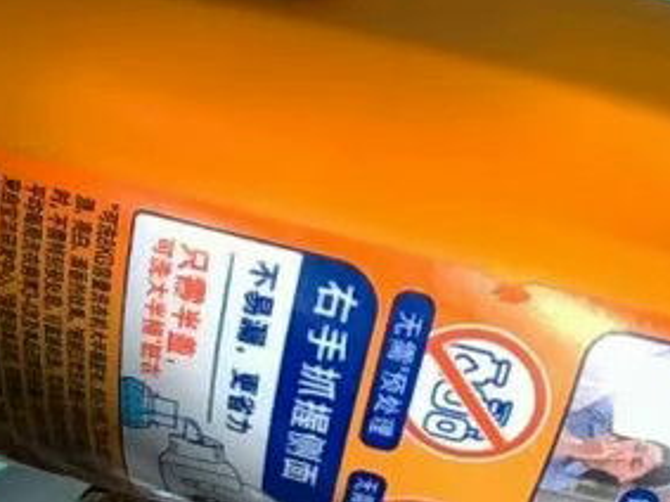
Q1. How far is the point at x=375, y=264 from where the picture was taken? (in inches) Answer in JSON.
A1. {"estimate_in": 4.5}

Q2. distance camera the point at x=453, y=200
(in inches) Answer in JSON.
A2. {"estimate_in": 4.4}

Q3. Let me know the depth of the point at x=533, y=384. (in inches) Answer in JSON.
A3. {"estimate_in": 4.4}

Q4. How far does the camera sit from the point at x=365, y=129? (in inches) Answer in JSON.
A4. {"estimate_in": 4.4}

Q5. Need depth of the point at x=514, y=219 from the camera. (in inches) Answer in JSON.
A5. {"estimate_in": 4.4}

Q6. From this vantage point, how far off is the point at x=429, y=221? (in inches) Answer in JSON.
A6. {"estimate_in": 4.4}

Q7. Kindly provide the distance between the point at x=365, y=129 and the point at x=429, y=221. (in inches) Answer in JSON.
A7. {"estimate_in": 0.5}

